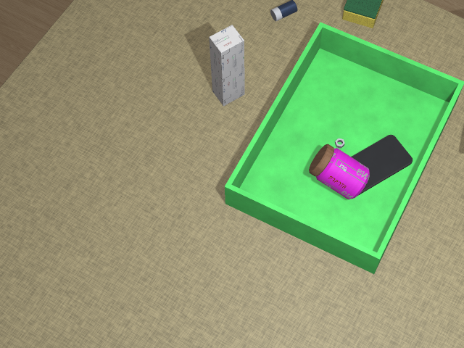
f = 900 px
i need the depth for the battery located at (283, 10)
In meters, please. Digits only.
1.82
What's the range from the camera to the box located at (227, 64) (meters)? Digits only.
1.63
how far is the jar located at (339, 172) from the box located at (227, 64) in real life
In meters, please. Digits only.
0.28
What depth does the camera see the spot at (429, 85) at (meters)? Digits only.
1.73
Give me the depth of the jar located at (339, 172). In meters, please. Digits only.
1.59
Find the depth of the spot at (143, 101). In meters, please. Digits only.
1.76
What's the camera depth reading for the spot at (407, 193) (meters)? Digits only.
1.58
